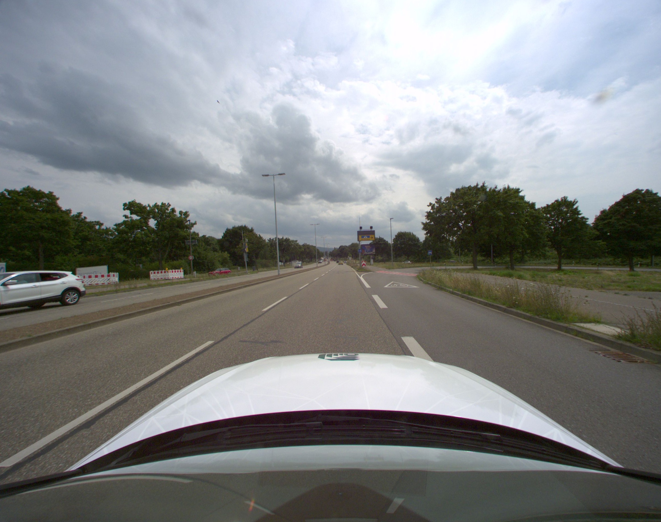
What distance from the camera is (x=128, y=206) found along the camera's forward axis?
35.1 m

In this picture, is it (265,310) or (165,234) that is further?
(165,234)

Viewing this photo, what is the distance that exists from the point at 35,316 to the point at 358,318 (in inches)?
425

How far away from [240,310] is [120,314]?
3.11 m

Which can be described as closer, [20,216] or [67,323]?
[67,323]

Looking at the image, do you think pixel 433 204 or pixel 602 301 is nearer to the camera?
pixel 602 301

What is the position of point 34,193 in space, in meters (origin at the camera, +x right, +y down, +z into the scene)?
(-35.54, -7.75, 29.18)

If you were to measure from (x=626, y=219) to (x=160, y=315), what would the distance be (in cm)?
6344

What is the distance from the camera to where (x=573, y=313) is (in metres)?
5.64

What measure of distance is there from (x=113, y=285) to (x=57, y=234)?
2844 centimetres

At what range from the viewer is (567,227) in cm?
4763

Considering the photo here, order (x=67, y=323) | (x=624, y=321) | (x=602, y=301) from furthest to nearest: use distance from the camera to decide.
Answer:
(x=602, y=301), (x=67, y=323), (x=624, y=321)

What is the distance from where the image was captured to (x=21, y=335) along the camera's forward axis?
16.2ft

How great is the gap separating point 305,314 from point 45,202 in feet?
137

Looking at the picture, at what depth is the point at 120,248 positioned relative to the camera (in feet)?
109

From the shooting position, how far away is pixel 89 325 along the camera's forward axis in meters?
5.86

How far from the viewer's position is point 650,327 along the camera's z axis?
3.82 m

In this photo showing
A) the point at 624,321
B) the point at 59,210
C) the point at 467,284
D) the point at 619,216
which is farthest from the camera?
the point at 619,216

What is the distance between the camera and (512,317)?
625 centimetres

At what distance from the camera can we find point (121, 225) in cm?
3514

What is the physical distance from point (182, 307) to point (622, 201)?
64.9 metres

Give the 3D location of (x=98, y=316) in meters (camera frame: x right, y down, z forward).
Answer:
(-6.31, 1.49, 6.59)

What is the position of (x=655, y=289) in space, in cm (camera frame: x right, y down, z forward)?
(1139, 104, 881)
